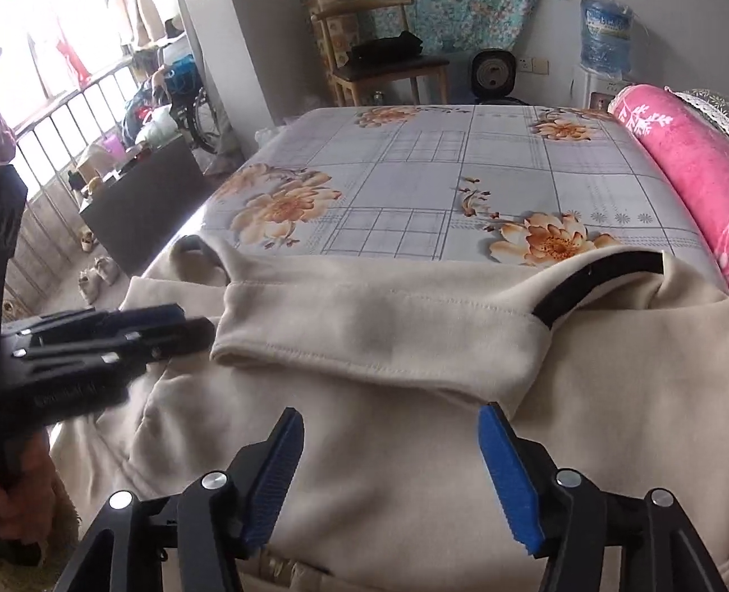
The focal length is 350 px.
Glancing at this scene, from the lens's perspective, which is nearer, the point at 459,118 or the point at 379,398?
the point at 379,398

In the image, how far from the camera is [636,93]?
0.432 metres

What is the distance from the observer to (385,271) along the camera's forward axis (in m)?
0.207

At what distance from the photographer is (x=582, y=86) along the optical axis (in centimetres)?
120.3

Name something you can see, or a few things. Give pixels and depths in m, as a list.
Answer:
- dark cabinet (134,209): 1.199 m

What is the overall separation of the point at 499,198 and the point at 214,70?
174.9 centimetres

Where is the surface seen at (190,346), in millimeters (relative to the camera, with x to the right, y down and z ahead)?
(-91, 24, 163)

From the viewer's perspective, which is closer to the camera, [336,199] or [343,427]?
[343,427]

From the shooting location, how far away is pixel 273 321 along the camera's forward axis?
20.8 cm

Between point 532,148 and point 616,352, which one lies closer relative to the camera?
point 616,352

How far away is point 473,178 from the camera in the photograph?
1.083ft

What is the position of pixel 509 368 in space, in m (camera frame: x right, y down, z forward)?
(0.068, 0.034, 0.150)

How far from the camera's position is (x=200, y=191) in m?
1.381

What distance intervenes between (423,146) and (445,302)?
0.957ft

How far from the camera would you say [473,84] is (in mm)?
1337

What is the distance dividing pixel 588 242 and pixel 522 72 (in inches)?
68.73

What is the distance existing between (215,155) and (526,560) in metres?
2.116

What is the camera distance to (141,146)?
3.784ft
